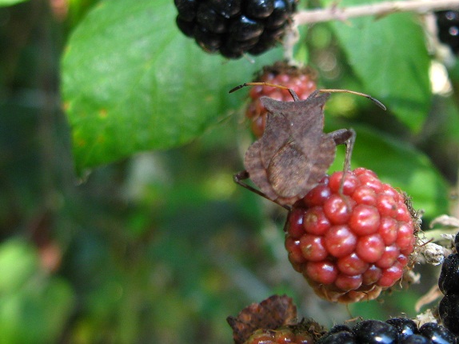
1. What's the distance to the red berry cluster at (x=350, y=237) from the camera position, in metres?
I'd estimate 0.092 meters.
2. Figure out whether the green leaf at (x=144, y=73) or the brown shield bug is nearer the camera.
The brown shield bug is nearer.
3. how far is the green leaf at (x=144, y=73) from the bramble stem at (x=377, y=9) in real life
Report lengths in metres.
The distance is about 0.038 meters.
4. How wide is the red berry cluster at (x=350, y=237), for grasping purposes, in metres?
Best guess: 0.014 meters.
